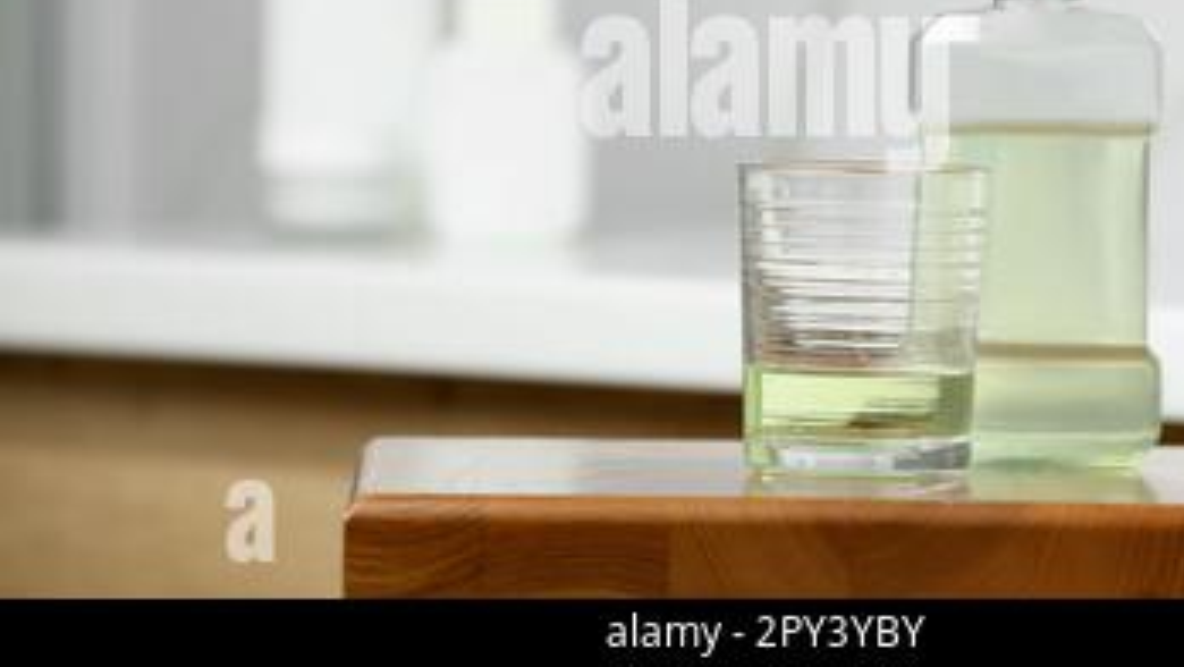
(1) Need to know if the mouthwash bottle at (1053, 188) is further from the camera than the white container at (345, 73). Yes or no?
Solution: no
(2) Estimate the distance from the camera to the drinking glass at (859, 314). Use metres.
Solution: 1.035
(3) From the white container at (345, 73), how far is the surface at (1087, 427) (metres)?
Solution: 0.833
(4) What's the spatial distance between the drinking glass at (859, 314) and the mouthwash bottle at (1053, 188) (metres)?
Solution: 0.071
